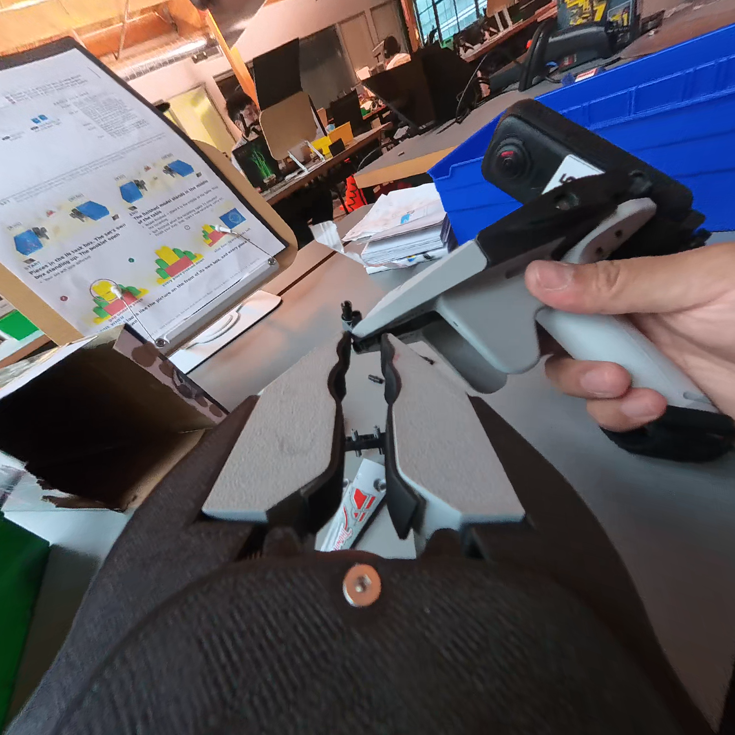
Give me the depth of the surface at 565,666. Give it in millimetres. That's 43 millimetres.
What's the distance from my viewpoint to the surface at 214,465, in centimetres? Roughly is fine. Roughly 7 centimetres.
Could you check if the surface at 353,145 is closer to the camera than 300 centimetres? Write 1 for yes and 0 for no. 1
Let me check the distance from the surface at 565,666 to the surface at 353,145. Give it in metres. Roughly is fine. I get 2.30 metres.
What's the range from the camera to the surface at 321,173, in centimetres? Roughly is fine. It's roughly 181 centimetres from the lens.
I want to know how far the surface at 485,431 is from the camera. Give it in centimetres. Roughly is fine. The camera is 8 centimetres from the surface at 485,431.
